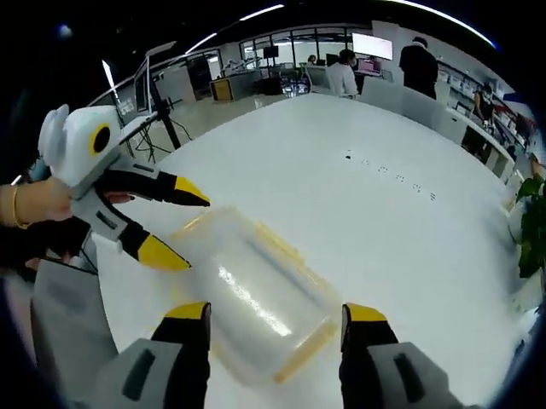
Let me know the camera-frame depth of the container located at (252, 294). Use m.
Roughly 0.205 m.
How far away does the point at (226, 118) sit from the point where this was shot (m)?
Roughly 2.856 m.
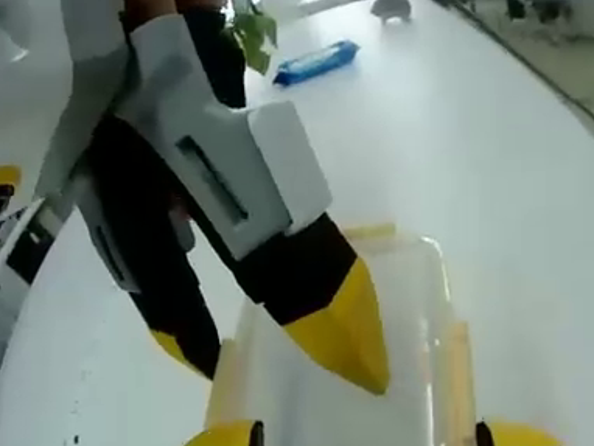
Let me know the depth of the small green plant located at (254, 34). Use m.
Roughly 0.579 m.
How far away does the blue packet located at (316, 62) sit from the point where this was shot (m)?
Roughly 0.612 m.
